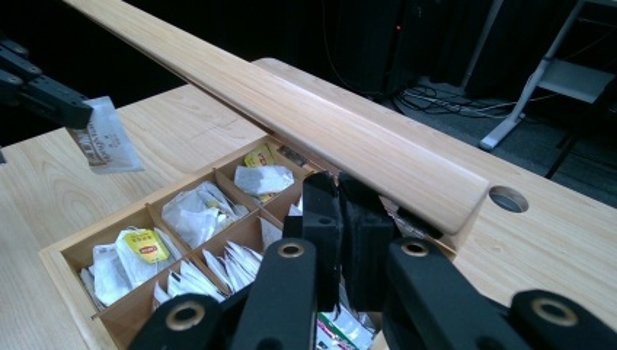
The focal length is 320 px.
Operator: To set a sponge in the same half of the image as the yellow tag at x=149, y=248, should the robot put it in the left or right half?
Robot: Left.
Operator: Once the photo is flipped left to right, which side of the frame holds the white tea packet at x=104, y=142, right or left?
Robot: Right.
